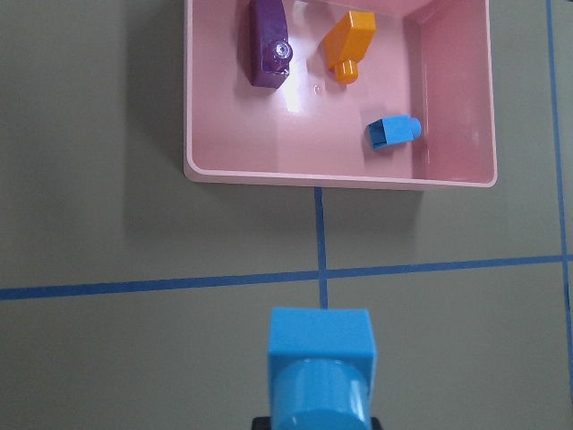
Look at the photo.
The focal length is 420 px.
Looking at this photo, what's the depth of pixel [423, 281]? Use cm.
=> approximately 51.9 centimetres
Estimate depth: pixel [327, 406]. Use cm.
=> approximately 12.8 centimetres
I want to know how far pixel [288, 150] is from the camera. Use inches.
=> approximately 18.3 inches
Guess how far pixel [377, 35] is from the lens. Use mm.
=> approximately 516 millimetres
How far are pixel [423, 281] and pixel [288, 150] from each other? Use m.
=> approximately 0.234 metres
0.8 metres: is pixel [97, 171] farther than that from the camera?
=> no
